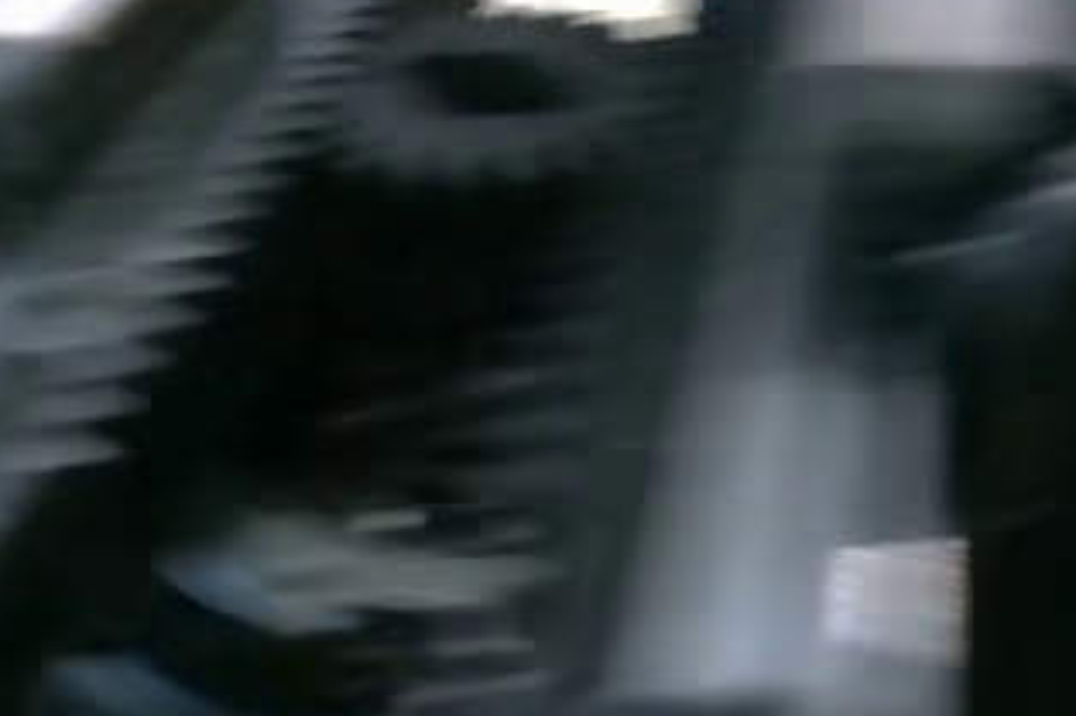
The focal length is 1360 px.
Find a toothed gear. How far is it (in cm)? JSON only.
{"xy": [474, 104], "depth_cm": 7.3}
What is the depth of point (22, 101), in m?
0.058
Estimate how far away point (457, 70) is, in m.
0.073
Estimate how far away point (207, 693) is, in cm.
6.6
